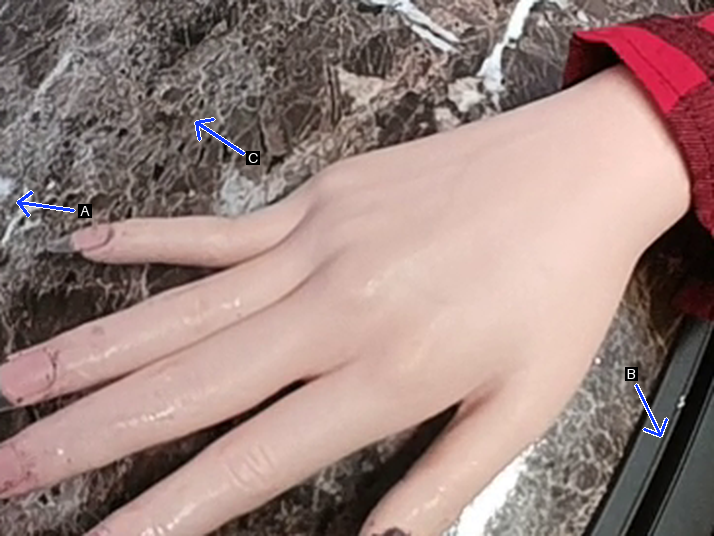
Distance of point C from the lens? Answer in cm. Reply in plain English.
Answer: I'd estimate 19.1 cm.
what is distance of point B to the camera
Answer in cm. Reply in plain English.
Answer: The camera is 18.0 cm from point B.
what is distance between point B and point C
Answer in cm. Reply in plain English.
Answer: I'd say 16.5 cm.
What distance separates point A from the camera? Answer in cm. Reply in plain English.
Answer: I'd say 17.4 cm.
